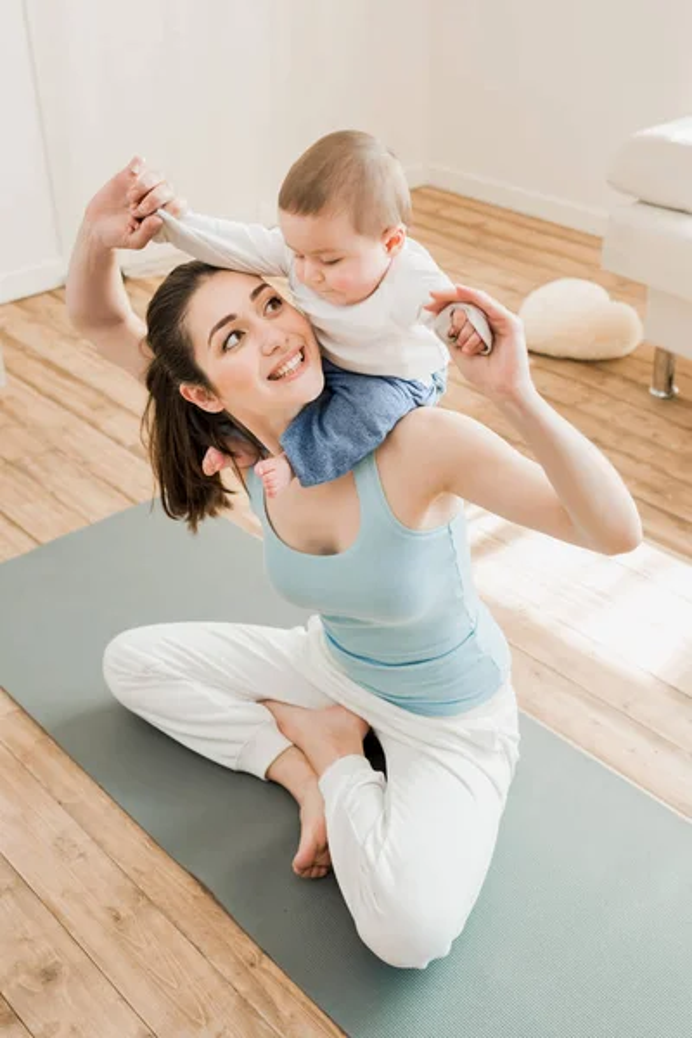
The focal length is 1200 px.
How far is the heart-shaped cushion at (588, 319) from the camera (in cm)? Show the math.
Endpoints: (521, 319), (641, 319)
Real span: about 30.3 cm
Apparent span = 641 - 521 = 120 px
Depth = focal length * real span / apparent span = 1200 * 30.3 / 120 = 303.0 cm
